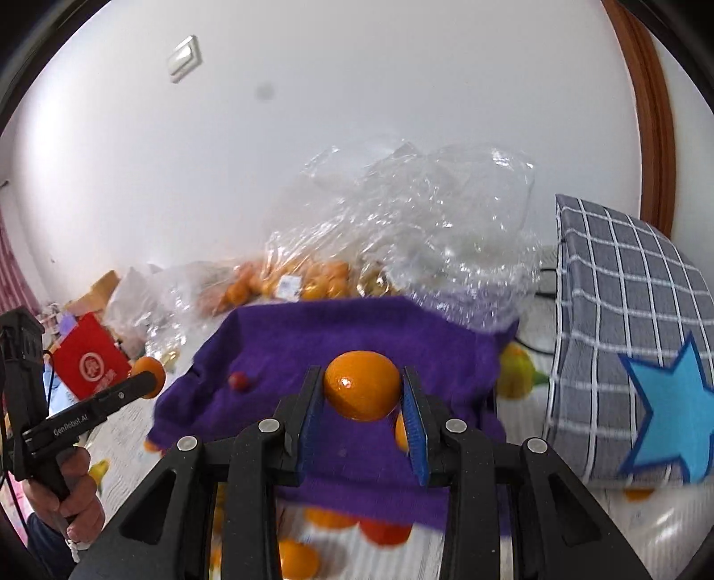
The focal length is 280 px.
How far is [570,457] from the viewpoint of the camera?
0.122 m

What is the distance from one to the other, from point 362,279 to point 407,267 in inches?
2.87

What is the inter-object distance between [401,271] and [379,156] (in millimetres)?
196

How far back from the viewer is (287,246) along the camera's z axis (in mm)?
431

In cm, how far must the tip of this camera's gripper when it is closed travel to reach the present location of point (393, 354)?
15.0

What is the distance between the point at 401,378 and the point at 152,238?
2.558 feet

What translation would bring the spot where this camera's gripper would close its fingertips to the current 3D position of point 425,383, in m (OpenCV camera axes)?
(0.056, 0.034, 0.105)

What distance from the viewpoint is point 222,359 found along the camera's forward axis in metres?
0.321

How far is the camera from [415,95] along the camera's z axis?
31.0cm

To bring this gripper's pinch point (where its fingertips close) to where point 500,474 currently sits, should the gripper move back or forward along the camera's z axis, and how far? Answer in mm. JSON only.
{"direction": "back", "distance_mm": 66}

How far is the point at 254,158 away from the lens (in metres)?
0.414

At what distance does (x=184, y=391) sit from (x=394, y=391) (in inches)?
10.96

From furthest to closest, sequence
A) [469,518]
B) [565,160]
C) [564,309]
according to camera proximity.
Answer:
[565,160], [564,309], [469,518]

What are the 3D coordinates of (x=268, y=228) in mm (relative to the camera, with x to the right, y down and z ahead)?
(-159, -129, 437)

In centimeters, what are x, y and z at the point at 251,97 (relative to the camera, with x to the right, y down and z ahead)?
(-19.1, -35.6, 34.3)

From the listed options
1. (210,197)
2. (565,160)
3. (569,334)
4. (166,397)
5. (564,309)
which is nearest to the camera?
(569,334)

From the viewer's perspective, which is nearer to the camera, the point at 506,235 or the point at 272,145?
the point at 506,235

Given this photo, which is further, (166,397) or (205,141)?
(205,141)

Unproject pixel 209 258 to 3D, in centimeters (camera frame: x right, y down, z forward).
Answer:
(-36.0, -10.9, 57.2)

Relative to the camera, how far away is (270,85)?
1.077ft

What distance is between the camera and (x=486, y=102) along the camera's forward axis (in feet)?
0.950

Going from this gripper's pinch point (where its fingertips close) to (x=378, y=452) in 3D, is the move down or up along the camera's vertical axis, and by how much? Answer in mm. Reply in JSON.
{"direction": "down", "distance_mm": 78}

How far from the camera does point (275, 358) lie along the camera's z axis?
0.317m

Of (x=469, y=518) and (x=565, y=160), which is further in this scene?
(x=565, y=160)

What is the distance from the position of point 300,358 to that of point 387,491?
195 millimetres

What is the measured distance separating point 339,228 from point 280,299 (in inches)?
5.69

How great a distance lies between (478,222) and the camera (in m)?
0.251
